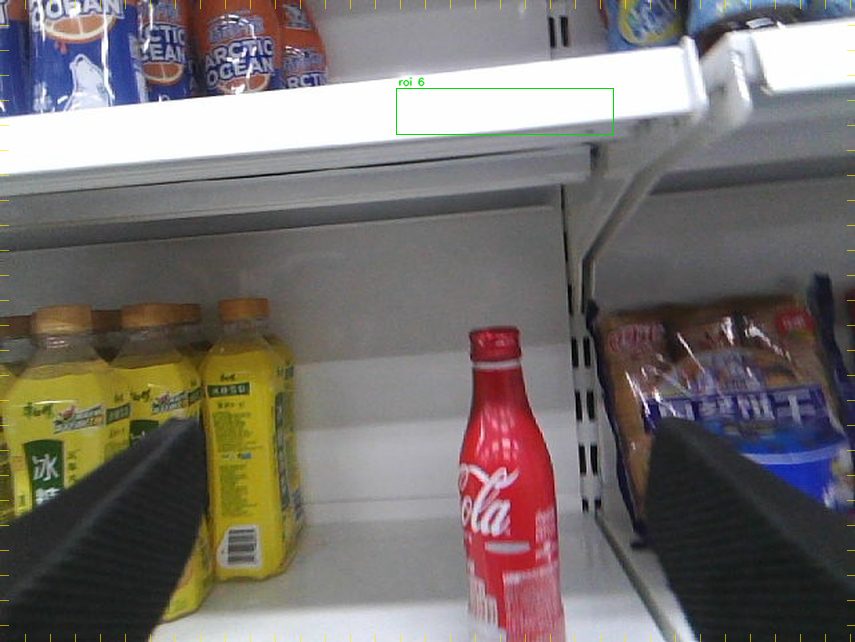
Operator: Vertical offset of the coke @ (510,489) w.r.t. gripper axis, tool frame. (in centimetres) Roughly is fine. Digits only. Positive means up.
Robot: -15
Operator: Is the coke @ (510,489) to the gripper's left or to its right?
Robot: right
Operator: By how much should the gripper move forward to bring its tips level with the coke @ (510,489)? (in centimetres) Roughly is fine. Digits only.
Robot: 19
